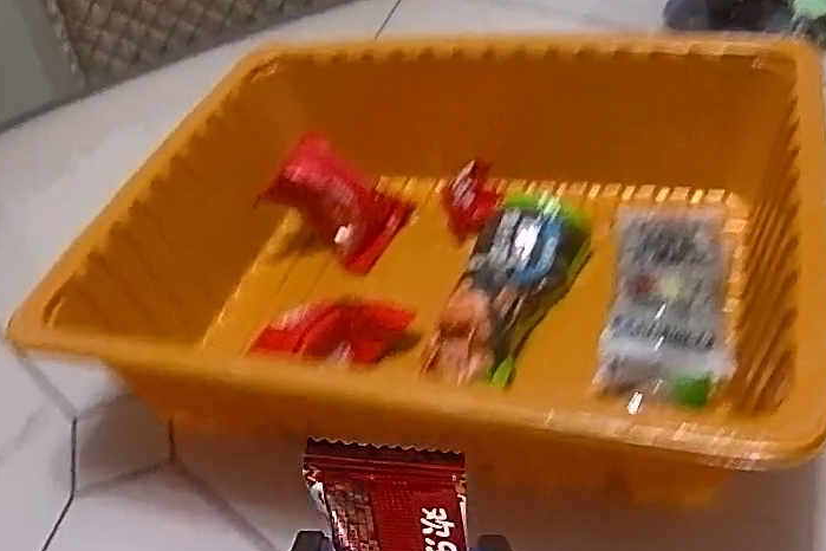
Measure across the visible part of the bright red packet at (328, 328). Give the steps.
Physical span ≈ 4.9 cm
Edge pixels: (273, 320), (402, 339)
Span in the image = √((402 - 273)² + (339 - 320)²) = 130 px
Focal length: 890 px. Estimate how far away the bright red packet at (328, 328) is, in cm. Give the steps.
Depth = focal length · physical span / span in the image = 890 · 4.9 / 130 = 33.5 cm
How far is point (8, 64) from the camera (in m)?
1.37
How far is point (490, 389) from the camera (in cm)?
23.5
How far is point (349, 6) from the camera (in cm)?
61.9
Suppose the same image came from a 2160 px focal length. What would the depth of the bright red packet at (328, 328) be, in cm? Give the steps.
Depth = focal length · physical span / span in the image = 2160 · 4.9 / 130 = 81.4 cm
